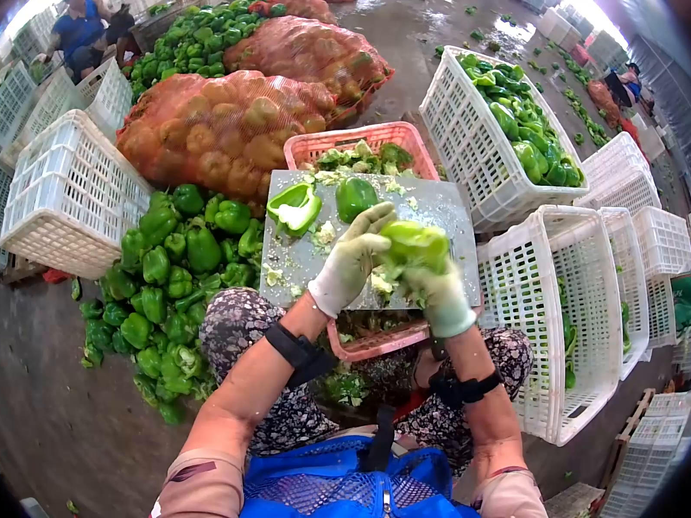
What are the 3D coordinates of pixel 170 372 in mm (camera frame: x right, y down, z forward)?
(-464, 311, 548)

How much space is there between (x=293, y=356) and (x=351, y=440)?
0.614 feet

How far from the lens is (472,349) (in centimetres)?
29.5

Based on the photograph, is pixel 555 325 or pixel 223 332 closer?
pixel 223 332

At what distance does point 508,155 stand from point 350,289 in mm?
450

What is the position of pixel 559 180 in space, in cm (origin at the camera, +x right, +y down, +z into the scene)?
(53.3, -18.7, 47.4)

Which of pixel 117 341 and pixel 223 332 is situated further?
pixel 117 341

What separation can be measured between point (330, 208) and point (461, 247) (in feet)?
0.987

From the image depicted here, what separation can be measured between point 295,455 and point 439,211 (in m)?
0.554

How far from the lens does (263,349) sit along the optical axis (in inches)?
11.74

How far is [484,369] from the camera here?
11.29 inches

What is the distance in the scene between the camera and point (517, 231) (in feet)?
1.581

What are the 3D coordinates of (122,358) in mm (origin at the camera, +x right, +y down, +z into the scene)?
(-692, 323, 567)

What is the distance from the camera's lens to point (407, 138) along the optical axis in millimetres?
652

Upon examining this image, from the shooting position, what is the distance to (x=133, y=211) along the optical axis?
58.9 centimetres

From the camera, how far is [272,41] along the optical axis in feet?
2.455

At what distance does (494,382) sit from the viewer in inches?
11.10

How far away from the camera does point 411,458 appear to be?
0.321 meters

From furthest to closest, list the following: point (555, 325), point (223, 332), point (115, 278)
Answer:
point (115, 278)
point (555, 325)
point (223, 332)

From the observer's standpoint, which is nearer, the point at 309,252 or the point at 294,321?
the point at 294,321

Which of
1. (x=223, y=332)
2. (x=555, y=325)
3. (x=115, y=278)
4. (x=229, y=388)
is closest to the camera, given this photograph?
(x=229, y=388)

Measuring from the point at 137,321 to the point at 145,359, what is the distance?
4.82 inches

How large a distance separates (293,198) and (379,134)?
30.2 cm
